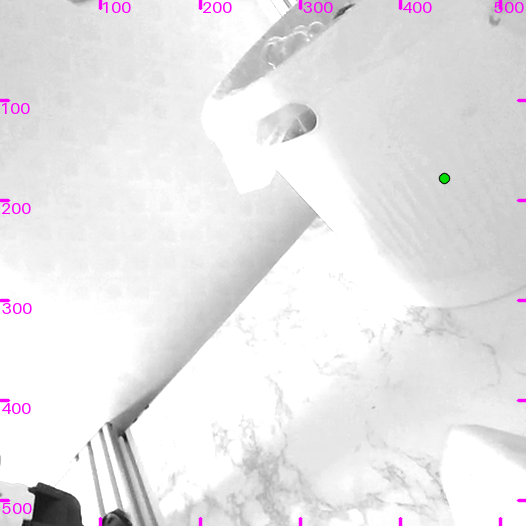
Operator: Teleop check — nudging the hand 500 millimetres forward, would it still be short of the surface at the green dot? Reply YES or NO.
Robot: NO
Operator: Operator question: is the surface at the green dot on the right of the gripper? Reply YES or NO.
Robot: YES
